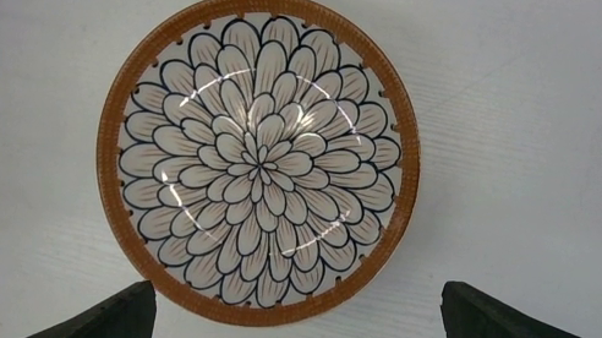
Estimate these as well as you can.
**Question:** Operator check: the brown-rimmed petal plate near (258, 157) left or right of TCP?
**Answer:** That's left.

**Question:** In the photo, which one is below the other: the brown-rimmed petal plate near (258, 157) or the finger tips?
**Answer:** In the photo, the finger tips are below the brown-rimmed petal plate near (258, 157).

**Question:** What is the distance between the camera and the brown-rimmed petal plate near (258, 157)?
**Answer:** Depth: 31 centimeters.

